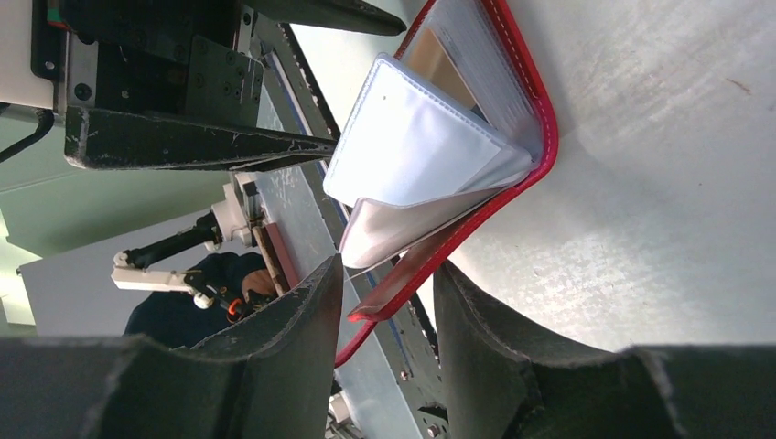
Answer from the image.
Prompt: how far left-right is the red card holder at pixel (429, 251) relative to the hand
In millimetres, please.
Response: 16 mm to the right

